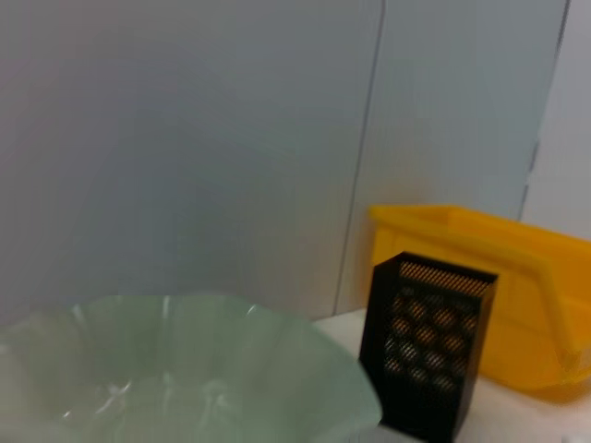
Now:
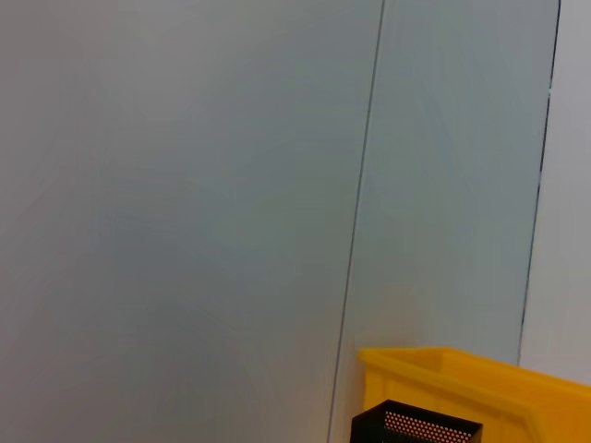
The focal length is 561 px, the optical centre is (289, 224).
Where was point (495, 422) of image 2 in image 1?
[507, 272]
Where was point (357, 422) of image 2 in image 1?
[377, 270]
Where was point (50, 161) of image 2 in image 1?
out of view
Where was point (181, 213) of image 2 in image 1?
[194, 55]
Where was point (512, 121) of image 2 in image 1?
out of view
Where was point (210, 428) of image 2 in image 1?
[227, 277]
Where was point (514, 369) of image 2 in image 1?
[523, 225]
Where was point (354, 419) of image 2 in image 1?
[375, 268]
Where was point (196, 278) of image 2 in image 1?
[211, 128]
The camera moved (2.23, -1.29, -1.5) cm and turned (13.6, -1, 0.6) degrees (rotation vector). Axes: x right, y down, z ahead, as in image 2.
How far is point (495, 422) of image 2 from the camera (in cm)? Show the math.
Match in image 1: (507, 272)
Lens distortion: small
With the camera's turn undone = (507, 272) rotated by (-13.6, 1, -0.6) degrees = (531, 410)
Parallax in x = 531 - 495 = 36 px
Pixels from centre = 531 - 289 = 242 px
Depth = (focal length * move right - pixels from centre * move ahead) / parallax = (561 * 2.23 - 242 * (-1.5)) / 36 = (1251.03 - (-363)) / 36 = 1614.03 / 36 = 44.8 cm
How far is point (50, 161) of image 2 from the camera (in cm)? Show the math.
Match in image 1: out of view, so can't triangulate
Estimated depth ≈ 35.9 cm
